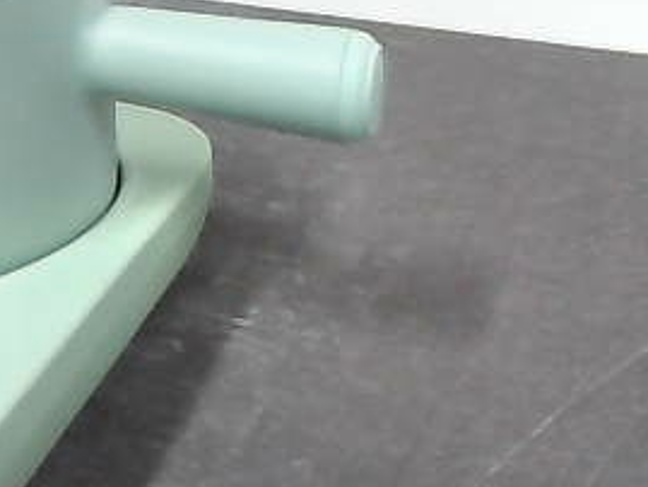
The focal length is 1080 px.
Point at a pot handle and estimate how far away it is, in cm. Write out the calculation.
Location: (302, 78)
Endpoints: (84, 41), (381, 91)
Span in pixels = sqrt((381 - 84)**2 + (91 - 41)**2) = 301 px
True span ~ 8.3 cm
Depth = focal length * true span / span in pixels = 1080 * 8.3 / 301 = 29.8 cm
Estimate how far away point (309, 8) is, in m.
0.727
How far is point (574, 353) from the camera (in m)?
0.395
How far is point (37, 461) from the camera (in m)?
0.277
